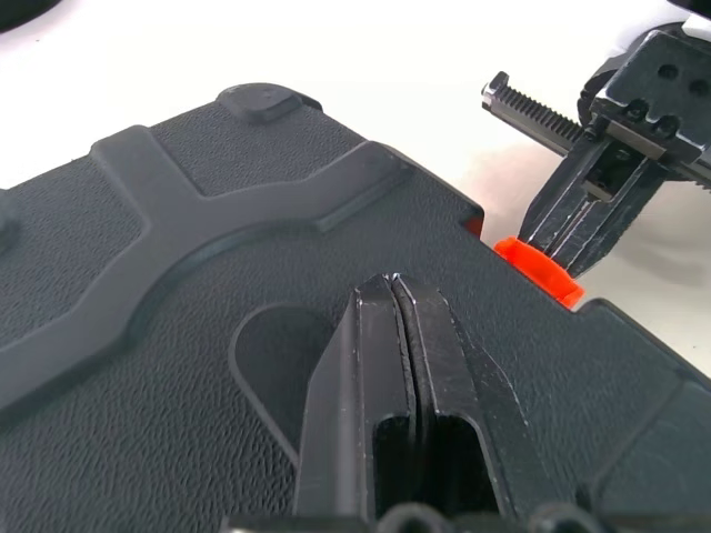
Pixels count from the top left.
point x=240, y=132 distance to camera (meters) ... 0.155
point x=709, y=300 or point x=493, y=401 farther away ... point x=709, y=300
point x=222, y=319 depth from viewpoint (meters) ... 0.109
